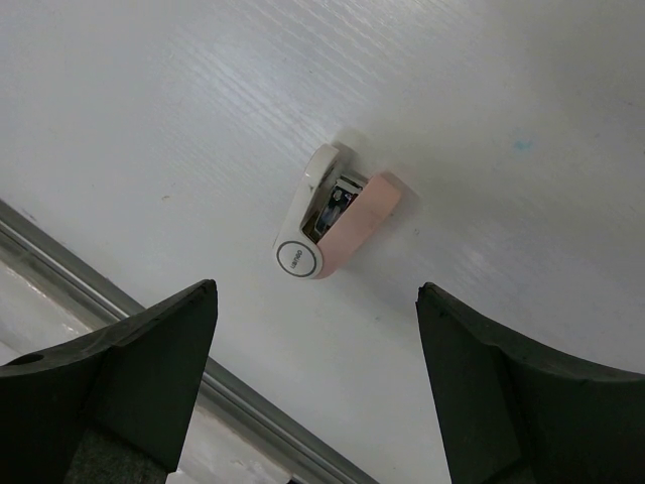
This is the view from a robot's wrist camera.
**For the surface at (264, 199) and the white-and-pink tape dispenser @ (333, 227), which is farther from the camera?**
the surface at (264, 199)

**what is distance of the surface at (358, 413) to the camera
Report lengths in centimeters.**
27.8 cm

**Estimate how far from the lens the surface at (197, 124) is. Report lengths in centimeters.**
20.5 cm

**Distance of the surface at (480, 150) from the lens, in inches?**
6.5 in

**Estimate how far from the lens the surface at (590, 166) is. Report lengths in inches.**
6.0 in

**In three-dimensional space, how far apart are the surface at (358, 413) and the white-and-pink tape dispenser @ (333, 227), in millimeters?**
162 mm

